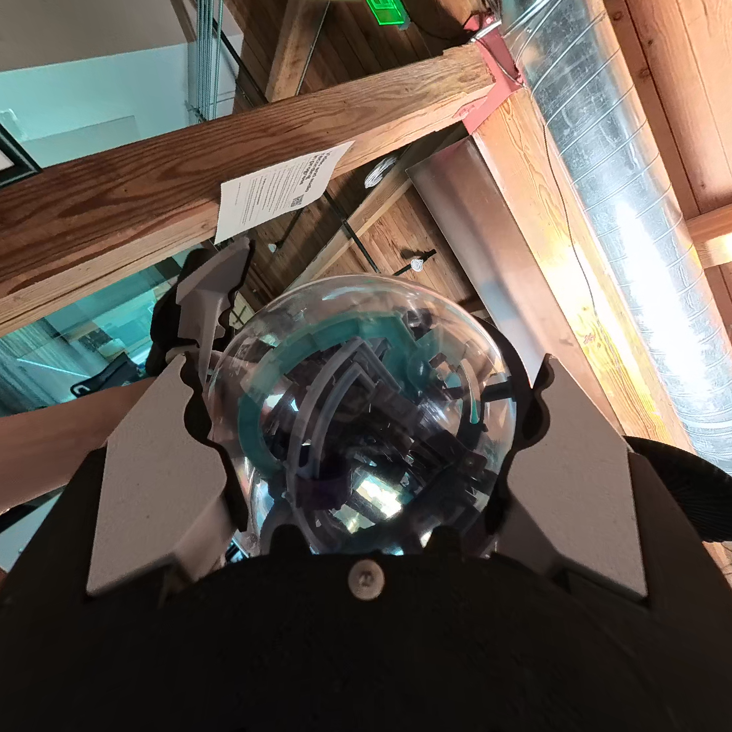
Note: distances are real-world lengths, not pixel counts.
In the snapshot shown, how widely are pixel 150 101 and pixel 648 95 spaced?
3680mm

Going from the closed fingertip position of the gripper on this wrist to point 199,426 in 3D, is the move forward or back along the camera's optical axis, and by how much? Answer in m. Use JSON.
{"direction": "back", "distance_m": 0.059}

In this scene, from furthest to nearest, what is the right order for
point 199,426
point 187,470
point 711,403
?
point 711,403
point 199,426
point 187,470

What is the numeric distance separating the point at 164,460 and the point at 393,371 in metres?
0.080

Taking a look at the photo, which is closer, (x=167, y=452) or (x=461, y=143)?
(x=167, y=452)

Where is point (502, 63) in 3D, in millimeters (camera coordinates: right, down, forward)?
(596, -1322, 1344)

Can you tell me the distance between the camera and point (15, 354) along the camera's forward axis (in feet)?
13.790

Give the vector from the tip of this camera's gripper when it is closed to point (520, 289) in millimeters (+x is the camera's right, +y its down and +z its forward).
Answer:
(891, -424, 1617)

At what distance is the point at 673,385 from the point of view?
1440 mm

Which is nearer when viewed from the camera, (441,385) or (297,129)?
(441,385)

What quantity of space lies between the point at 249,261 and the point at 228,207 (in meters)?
0.784

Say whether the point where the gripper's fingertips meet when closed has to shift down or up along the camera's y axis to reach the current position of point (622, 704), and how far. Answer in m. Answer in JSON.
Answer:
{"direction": "down", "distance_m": 0.057}

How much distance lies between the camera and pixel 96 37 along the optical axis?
219.2 cm

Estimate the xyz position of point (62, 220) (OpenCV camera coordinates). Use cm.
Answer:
(-57.4, -27.6, 58.2)

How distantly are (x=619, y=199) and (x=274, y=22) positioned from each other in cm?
308.1

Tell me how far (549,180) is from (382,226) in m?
1.833

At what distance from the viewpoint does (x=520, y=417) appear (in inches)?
4.90

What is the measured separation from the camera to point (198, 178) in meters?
0.709

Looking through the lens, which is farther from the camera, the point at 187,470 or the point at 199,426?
the point at 199,426

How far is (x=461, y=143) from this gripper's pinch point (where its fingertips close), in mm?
1802

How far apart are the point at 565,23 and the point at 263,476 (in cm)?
158.4

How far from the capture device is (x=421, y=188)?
136.0cm

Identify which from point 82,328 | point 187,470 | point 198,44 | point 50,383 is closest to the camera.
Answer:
point 187,470

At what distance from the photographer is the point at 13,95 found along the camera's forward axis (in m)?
2.088

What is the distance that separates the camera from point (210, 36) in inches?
90.44

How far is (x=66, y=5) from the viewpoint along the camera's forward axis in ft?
6.965

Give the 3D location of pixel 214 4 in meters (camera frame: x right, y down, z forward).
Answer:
(-1.129, -2.697, 2.288)
